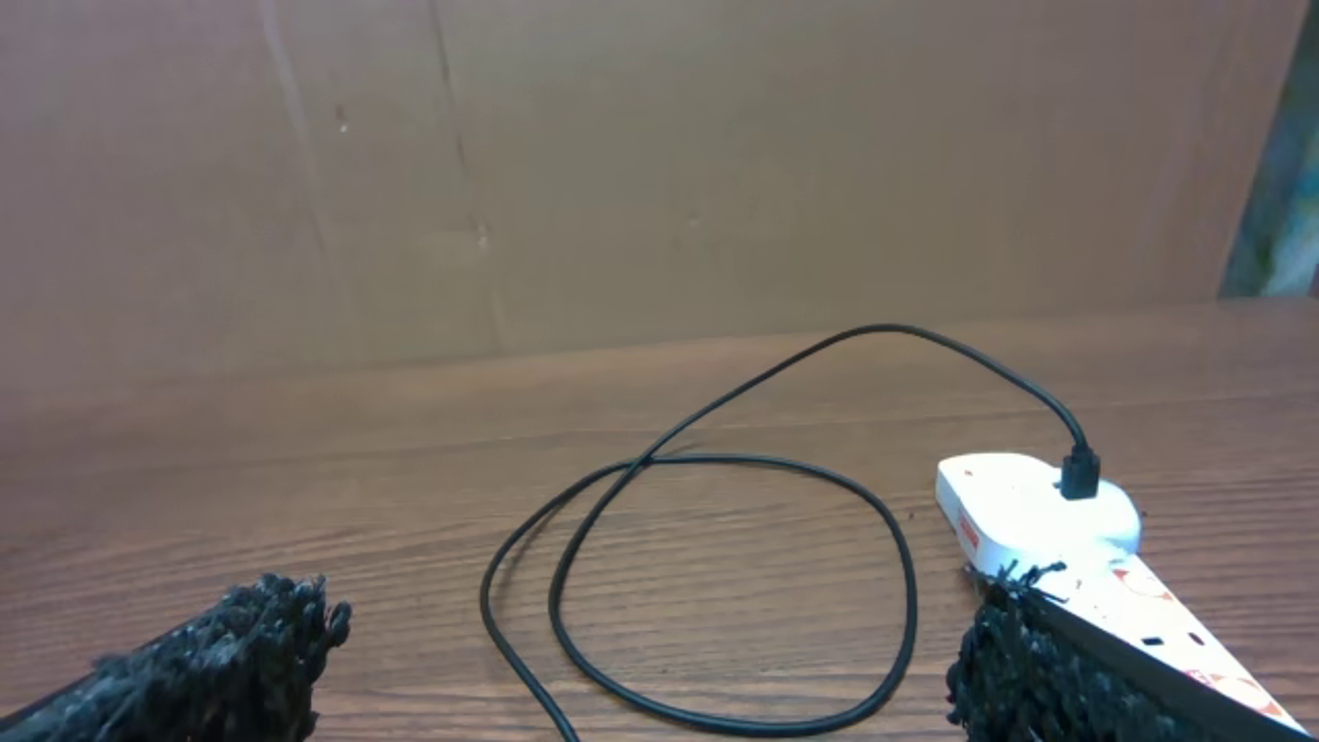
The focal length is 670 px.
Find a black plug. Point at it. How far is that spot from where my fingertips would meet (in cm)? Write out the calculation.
Where the fingertips would meet: pixel (652, 613), depth ≈ 9.5 cm
Black plug: pixel (1078, 485), depth ≈ 29.1 cm
Forward = object depth − fingertip depth = 29.1 − 9.5 = 19.6 cm
Right of the fingertips ≈ 18.7 cm
Down from the fingertips ≈ 1.7 cm
Straight-line distance = √(forward² + right² + down²) = √(19.6² + 18.7² + 1.7²) = 27.1 cm
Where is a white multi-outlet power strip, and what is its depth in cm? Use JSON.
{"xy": [1027, 528], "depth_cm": 28.9}
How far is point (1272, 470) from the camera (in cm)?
38.6
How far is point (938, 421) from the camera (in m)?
0.469
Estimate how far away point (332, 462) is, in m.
0.502
